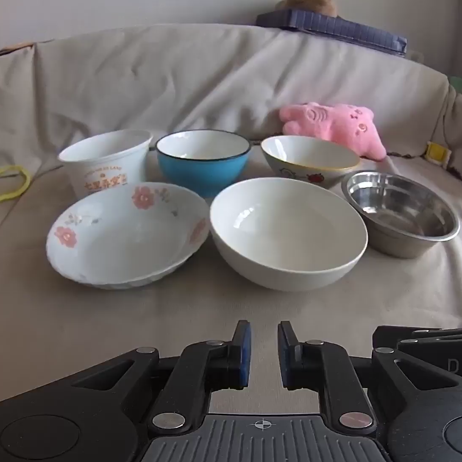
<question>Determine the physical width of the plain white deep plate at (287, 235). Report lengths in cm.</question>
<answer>about 15.2 cm</answer>
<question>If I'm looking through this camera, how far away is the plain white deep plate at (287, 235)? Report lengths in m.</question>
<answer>about 0.363 m</answer>
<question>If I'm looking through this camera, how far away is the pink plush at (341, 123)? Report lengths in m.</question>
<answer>about 0.640 m</answer>
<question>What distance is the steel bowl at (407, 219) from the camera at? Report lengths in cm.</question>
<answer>about 44.5 cm</answer>
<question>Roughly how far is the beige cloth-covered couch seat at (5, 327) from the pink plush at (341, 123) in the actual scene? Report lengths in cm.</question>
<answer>about 69.3 cm</answer>
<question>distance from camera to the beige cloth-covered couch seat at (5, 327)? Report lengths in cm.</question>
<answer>about 24.0 cm</answer>
